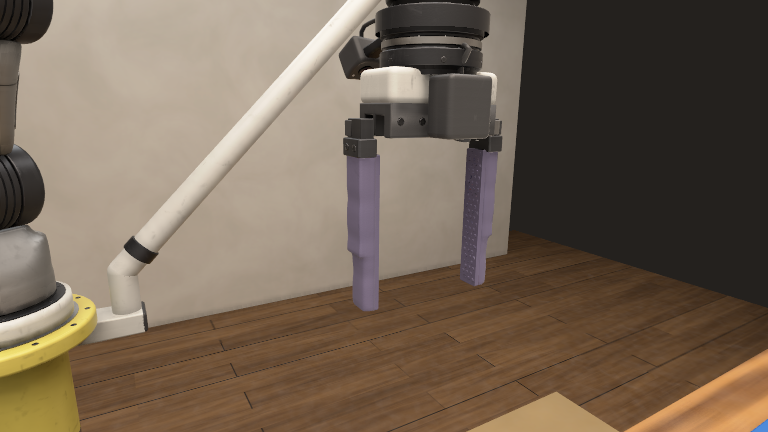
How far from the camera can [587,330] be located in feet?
7.684

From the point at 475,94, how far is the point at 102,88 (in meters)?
2.235

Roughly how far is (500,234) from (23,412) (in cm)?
327.7

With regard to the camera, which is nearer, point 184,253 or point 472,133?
point 472,133

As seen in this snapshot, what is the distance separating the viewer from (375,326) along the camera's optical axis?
7.734 feet

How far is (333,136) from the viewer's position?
2.615 m

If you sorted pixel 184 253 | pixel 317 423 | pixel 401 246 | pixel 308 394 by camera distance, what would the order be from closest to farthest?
pixel 317 423 < pixel 308 394 < pixel 184 253 < pixel 401 246

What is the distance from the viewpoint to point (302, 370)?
1.955 metres

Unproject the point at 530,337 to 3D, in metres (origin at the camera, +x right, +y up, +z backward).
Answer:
(0.730, -0.605, -2.263)

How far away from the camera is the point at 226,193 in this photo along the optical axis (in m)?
2.374

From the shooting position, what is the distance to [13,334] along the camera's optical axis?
0.429 metres

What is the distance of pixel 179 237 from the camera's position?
2300 millimetres

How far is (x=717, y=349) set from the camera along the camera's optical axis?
2.170 m

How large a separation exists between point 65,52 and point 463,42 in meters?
2.244

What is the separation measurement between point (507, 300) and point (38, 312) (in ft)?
8.291

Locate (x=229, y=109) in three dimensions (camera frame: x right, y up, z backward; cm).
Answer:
(-78.1, 53.8, -229.6)

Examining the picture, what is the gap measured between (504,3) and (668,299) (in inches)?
84.85

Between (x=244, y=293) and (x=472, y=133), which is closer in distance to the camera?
(x=472, y=133)

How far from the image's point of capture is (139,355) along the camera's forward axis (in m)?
2.057

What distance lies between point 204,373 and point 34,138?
1228 mm

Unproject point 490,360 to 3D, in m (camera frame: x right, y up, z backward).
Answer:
(0.481, -0.652, -2.051)

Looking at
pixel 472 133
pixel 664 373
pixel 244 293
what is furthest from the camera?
pixel 244 293

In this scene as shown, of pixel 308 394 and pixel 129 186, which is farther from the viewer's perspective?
pixel 129 186
